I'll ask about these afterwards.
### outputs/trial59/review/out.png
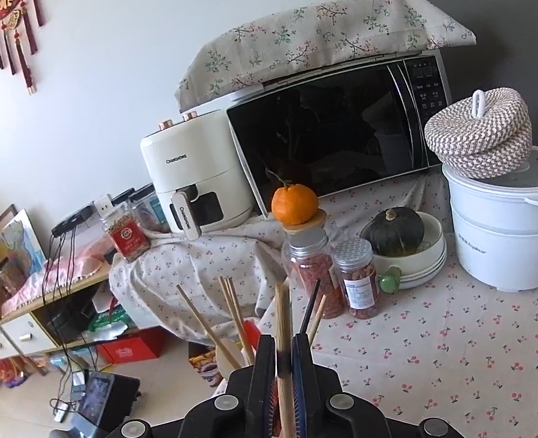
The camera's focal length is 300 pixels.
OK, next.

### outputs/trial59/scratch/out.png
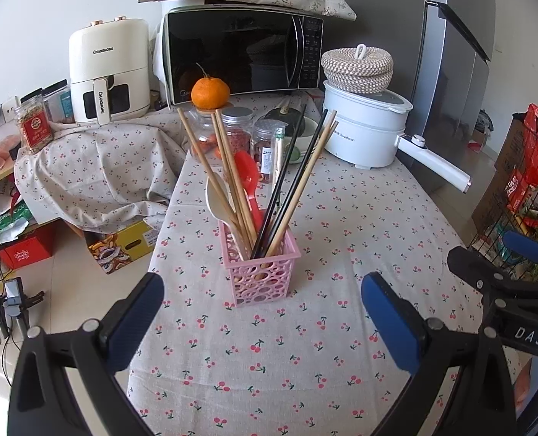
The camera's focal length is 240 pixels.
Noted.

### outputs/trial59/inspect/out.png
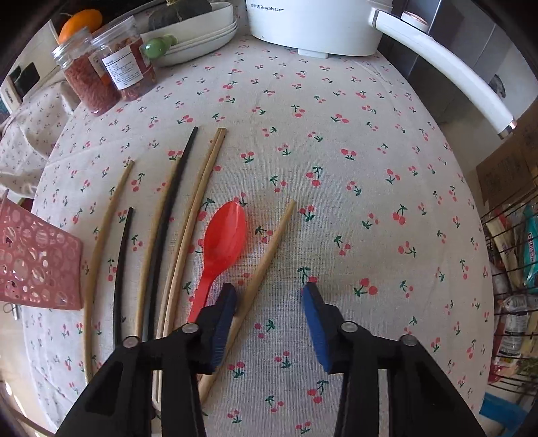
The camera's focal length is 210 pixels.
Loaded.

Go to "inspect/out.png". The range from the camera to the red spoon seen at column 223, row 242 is 12.1 centimeters.
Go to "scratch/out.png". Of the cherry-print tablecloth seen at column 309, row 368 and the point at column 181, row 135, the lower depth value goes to the cherry-print tablecloth seen at column 309, row 368.
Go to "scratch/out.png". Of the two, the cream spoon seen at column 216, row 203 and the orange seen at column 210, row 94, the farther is the orange.
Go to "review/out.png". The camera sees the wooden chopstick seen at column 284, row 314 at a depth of 12.6 centimeters.
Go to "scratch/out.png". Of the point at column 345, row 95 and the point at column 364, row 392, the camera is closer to the point at column 364, row 392.
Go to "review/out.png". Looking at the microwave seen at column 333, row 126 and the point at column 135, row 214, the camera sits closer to the microwave seen at column 333, row 126.
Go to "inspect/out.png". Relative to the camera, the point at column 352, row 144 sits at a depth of 15.9 centimeters.
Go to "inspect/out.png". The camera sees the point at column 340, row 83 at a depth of 18.5 centimeters.
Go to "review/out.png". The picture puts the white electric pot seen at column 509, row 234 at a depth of 31.5 centimeters.
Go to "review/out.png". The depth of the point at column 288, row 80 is 54.2 centimeters.
